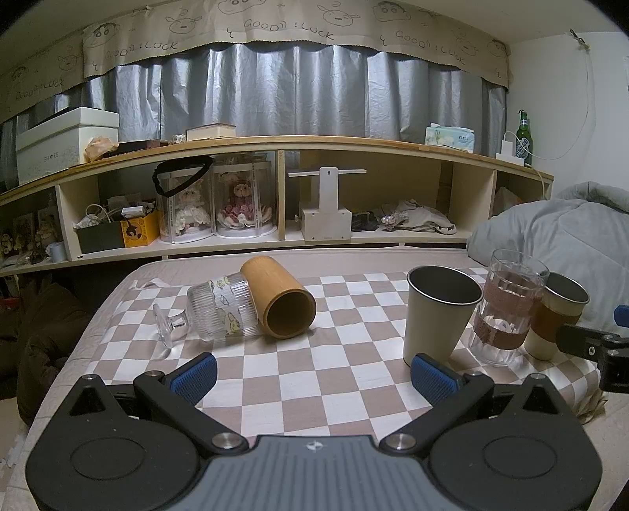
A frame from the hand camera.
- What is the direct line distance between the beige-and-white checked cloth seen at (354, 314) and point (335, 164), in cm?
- I'd say 71.8 centimeters.
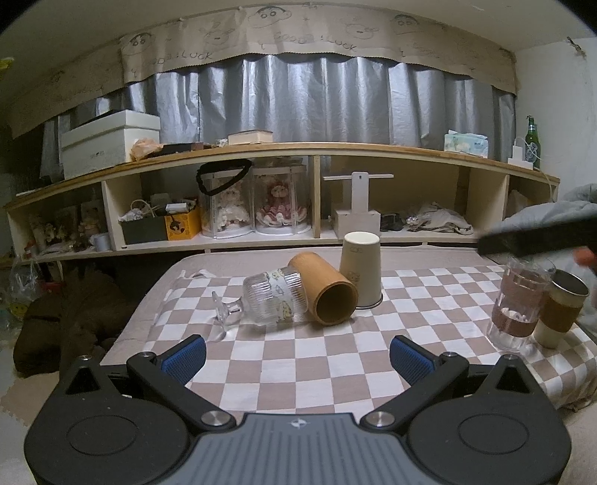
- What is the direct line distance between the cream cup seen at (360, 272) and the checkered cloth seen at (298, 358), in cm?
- I'd say 16.3 centimeters.
